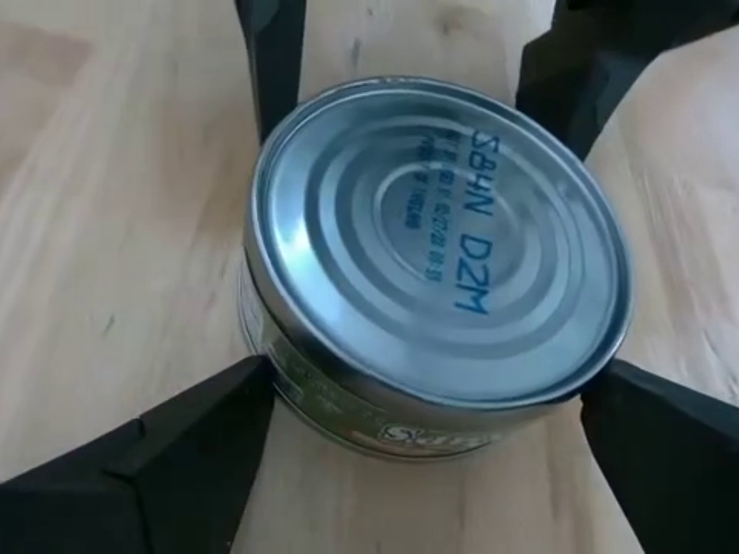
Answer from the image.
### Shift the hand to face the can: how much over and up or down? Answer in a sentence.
The in-plane displacement between the gripper axis and the can amounts to 0.0 centimetres to the right and 2.6 centimetres up.

